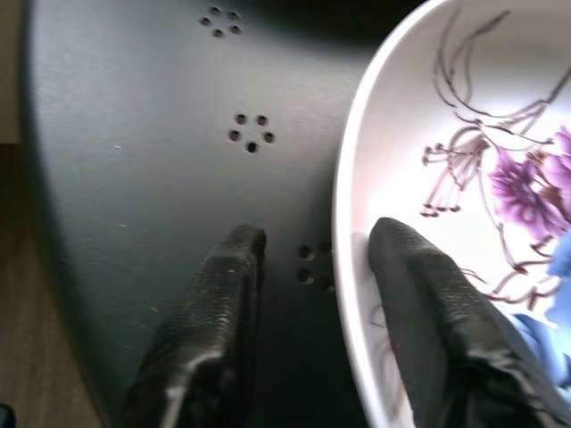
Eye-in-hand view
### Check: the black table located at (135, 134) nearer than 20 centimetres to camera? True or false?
true

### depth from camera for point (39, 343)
approx. 63.6 centimetres

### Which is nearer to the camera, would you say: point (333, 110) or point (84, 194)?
point (84, 194)

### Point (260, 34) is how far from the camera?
approx. 14.4 centimetres

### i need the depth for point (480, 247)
approx. 13.3 centimetres

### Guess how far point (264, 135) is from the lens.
approx. 13.0 centimetres

